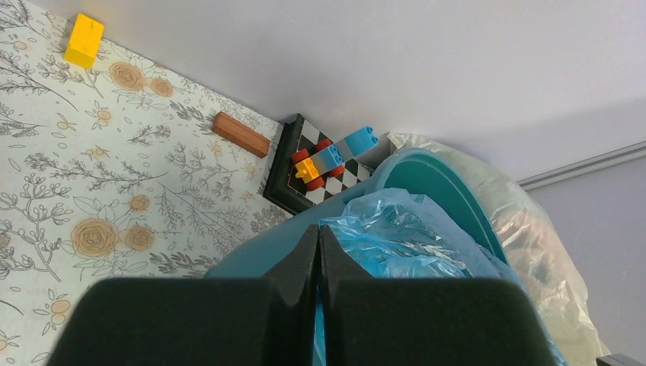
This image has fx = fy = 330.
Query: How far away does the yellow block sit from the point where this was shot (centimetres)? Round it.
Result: roughly 35 cm
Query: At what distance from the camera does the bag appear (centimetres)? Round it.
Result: roughly 18 cm
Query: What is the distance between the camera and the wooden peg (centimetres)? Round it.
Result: roughly 48 cm
